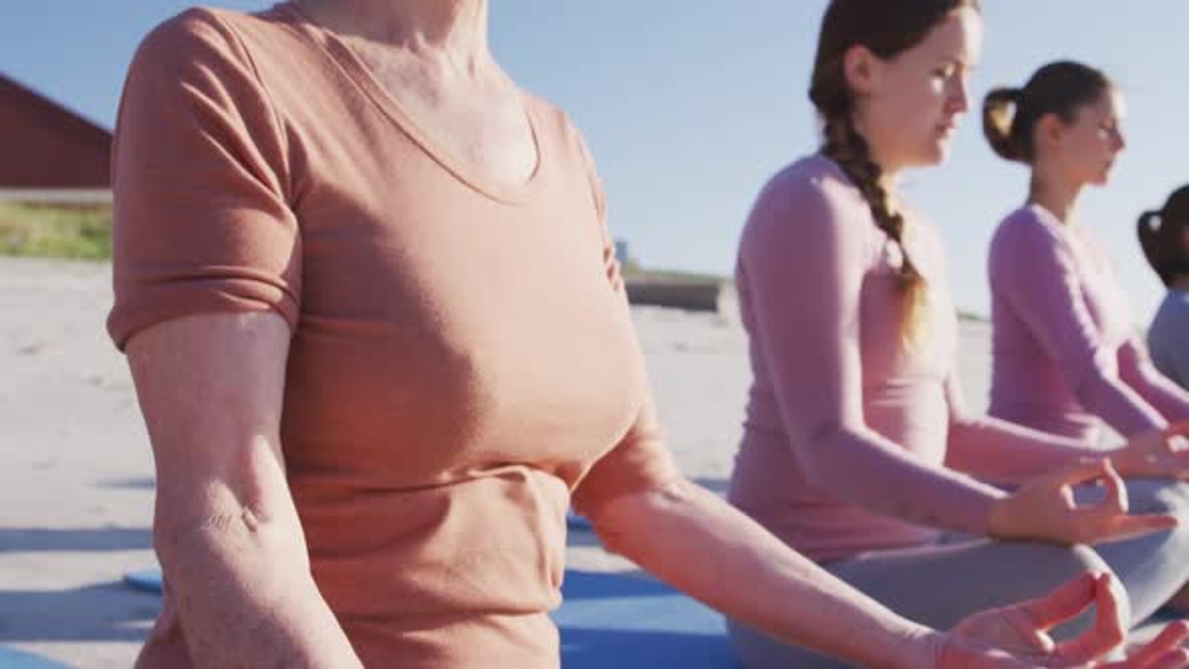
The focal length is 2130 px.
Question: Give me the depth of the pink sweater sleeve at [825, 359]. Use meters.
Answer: About 2.273 m from the camera.

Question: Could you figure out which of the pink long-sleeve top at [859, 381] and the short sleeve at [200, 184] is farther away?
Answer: The pink long-sleeve top, by depth.

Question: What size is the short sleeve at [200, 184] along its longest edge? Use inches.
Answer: I'd guess 8.5 in.

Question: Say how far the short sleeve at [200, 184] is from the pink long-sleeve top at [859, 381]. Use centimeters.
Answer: Looks like 96.4 cm.

